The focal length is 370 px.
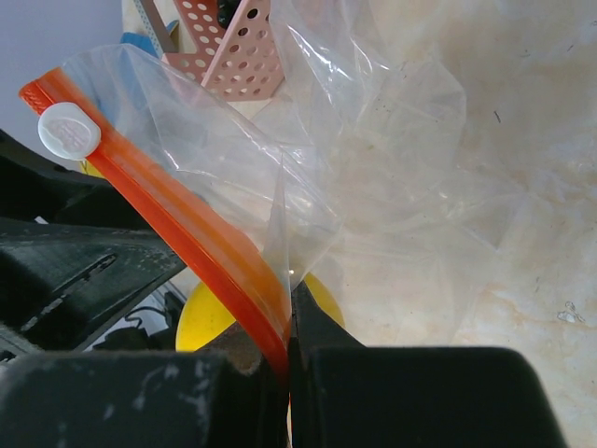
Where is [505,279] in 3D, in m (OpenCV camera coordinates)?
(0.127, 0.032, 0.223)

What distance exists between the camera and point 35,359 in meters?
0.034

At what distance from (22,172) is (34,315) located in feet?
0.249

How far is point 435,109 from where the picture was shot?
23.3 centimetres

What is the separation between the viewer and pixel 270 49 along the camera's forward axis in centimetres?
27.7

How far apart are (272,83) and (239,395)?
322 millimetres

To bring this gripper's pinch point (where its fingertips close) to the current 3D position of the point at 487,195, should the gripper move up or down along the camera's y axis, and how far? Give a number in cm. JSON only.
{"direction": "up", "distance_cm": 3.9}

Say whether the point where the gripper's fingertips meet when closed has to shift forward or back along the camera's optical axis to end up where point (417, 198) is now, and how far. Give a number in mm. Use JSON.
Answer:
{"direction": "forward", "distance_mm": 107}

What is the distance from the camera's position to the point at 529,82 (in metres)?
0.193

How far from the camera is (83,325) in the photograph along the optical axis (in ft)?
0.549

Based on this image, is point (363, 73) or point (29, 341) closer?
point (29, 341)

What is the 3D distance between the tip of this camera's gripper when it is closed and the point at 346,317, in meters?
0.201

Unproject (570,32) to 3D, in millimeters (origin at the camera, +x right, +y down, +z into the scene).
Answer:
(132, -95, 176)

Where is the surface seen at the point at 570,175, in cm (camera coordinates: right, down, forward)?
(14.2, -2.7, 18.8)

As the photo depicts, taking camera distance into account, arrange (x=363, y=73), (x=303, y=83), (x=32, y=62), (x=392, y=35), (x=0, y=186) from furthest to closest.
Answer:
(x=32, y=62) → (x=303, y=83) → (x=363, y=73) → (x=392, y=35) → (x=0, y=186)

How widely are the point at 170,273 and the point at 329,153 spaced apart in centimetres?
17.8

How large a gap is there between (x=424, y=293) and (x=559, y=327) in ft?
0.274

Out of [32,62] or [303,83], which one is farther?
[32,62]

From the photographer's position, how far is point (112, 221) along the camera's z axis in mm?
199

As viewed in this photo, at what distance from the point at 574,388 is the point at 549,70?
6.97 inches

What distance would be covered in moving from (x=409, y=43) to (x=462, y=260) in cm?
14.6

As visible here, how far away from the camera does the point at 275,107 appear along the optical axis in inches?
13.39

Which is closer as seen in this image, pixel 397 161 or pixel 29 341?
pixel 29 341

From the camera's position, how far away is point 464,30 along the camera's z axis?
0.690 ft

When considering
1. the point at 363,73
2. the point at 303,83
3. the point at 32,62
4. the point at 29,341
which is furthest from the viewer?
the point at 32,62

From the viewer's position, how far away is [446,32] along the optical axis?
0.715ft

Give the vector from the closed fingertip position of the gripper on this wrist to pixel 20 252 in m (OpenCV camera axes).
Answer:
(-0.108, -0.010, -0.005)
